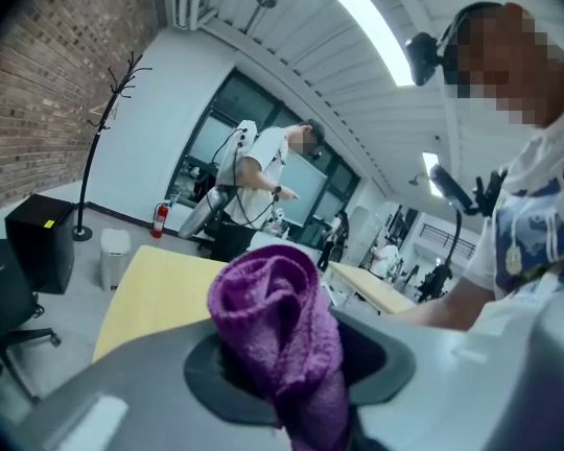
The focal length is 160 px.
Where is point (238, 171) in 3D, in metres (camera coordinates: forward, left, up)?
(0.804, 0.232, 0.287)

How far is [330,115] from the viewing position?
7.529 feet

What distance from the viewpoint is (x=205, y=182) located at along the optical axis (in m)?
2.291

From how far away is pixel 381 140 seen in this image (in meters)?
2.273

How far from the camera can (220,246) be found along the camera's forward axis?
940mm

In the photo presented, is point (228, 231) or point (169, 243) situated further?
point (169, 243)

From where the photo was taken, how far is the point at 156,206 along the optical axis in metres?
1.798

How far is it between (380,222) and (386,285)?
7.774 ft

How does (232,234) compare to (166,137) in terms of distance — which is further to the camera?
(166,137)

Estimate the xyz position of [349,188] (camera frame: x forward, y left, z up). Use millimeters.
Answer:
(3644, -1664, 936)

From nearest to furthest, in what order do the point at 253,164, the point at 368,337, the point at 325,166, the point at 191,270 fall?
the point at 368,337 < the point at 191,270 < the point at 253,164 < the point at 325,166

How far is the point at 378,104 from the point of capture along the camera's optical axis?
5.284 ft

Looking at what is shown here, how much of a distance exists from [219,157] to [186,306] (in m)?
2.342

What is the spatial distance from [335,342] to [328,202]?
3.663 meters

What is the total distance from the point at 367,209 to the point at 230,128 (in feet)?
10.213

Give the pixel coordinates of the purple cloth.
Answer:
(278, 314)

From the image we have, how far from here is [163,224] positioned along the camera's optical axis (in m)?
1.773

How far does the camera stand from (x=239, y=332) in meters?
0.062
